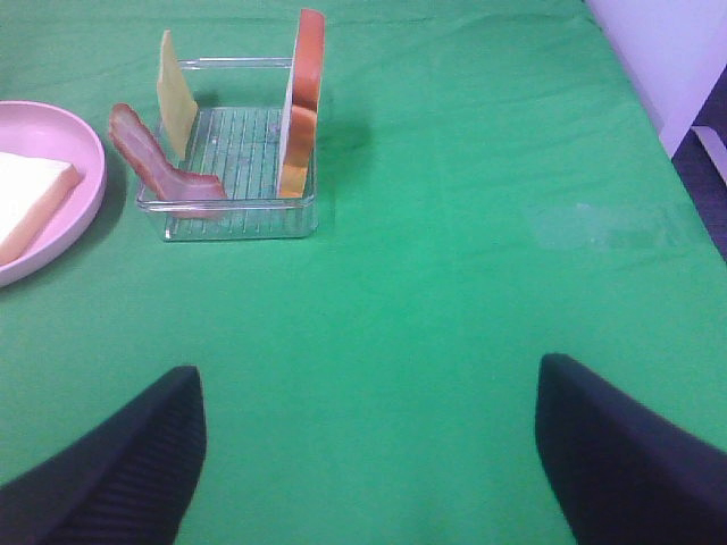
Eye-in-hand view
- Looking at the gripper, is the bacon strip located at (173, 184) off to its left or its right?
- left
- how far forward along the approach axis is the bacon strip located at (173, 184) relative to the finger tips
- 36 centimeters
